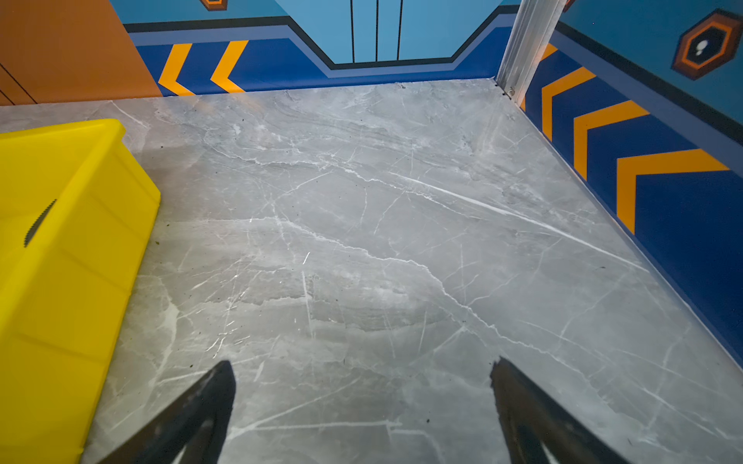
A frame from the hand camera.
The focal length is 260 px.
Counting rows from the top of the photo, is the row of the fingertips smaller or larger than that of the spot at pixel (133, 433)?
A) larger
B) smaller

B

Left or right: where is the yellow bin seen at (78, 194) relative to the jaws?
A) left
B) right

A

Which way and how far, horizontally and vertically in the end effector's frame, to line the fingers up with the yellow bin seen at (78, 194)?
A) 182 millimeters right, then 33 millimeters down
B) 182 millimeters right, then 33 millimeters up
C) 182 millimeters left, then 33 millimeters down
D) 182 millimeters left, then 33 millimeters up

D

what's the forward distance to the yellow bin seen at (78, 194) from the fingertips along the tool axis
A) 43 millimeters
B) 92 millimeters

B

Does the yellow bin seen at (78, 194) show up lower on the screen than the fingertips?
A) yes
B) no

B

